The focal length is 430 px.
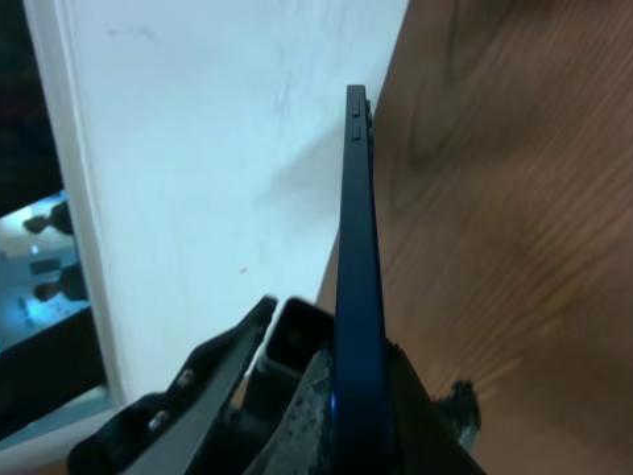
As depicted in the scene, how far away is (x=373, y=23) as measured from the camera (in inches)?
19.30

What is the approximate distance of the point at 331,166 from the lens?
2.017 feet

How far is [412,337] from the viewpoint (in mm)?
621

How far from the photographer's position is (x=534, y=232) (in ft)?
1.361

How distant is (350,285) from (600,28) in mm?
368

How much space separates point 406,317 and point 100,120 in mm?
456

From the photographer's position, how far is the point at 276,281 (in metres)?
0.742

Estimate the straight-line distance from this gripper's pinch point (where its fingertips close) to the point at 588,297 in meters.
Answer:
0.378

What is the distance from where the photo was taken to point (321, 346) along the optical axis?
24.2 cm

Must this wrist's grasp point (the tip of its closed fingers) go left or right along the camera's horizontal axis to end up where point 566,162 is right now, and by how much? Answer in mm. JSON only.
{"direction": "right", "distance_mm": 221}

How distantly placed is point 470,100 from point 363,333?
0.429m

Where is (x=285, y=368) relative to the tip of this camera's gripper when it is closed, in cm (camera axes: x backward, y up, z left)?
(-13.2, -3.4, 2.3)

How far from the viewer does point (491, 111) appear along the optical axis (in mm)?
428

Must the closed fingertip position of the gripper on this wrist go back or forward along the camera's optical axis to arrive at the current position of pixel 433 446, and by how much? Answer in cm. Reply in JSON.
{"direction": "back", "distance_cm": 3.3}

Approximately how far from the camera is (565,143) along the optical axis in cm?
37.0

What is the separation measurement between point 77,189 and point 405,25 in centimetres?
41.9

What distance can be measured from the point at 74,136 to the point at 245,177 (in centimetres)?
19.1

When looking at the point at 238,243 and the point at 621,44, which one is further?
the point at 238,243

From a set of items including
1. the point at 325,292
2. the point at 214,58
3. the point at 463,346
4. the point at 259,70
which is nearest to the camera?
the point at 214,58

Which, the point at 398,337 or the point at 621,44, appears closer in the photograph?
the point at 621,44

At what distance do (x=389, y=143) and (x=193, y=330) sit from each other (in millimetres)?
438

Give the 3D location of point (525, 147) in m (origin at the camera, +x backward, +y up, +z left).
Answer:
(-0.404, 0.089, -0.206)

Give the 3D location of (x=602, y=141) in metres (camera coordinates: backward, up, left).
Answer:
(-0.342, 0.081, -0.242)

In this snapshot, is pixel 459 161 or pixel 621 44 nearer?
pixel 621 44

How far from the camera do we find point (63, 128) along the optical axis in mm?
432

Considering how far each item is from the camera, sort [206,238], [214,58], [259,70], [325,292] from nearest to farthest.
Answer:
[214,58] < [259,70] < [206,238] < [325,292]

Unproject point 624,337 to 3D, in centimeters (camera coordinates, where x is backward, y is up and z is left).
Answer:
(-35.8, -8.9, -27.5)
